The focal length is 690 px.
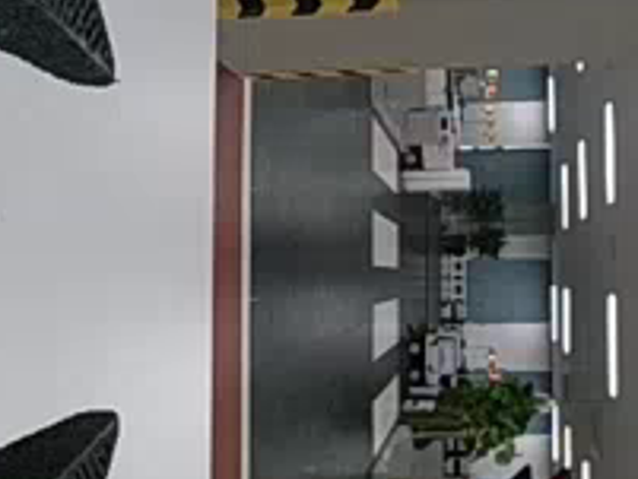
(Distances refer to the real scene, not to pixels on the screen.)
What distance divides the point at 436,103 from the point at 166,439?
349.53 inches

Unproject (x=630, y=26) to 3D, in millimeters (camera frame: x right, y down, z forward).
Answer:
(1109, -759, 2358)

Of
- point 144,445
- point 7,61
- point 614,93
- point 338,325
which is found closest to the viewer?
point 7,61

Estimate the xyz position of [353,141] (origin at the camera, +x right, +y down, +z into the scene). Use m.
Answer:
(0.318, -0.856, 6.011)

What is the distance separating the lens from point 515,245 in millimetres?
9993

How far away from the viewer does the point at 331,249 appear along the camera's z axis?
5121 mm

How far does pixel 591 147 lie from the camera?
8.836 meters

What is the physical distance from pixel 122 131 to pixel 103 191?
2.08 inches

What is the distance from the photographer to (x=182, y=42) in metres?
0.619

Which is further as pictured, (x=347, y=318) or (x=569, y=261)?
(x=569, y=261)

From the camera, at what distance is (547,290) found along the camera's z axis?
988.7 cm

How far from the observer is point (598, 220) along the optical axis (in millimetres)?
8745

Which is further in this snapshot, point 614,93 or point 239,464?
point 614,93

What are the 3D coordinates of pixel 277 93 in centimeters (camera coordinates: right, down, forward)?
(-21.7, -80.6, 385.0)

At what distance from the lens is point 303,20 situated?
94.45 inches

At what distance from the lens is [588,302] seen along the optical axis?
9.124 m

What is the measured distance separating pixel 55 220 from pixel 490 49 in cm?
246.7

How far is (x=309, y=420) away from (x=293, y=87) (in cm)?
209.7

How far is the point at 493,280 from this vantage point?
10.090m

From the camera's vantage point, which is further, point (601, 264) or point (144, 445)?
point (601, 264)

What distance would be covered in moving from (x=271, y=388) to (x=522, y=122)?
692.7 cm

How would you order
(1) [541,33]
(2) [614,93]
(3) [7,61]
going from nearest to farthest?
(3) [7,61], (1) [541,33], (2) [614,93]

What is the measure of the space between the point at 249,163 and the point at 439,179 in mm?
6218
